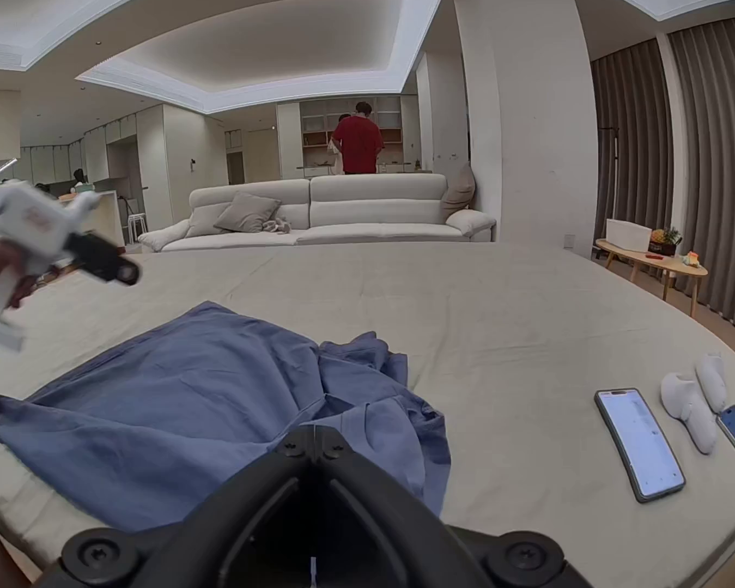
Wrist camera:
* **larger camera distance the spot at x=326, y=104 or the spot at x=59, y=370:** spot at x=326, y=104
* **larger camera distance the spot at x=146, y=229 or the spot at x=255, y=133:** spot at x=255, y=133
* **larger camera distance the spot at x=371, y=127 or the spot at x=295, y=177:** spot at x=295, y=177
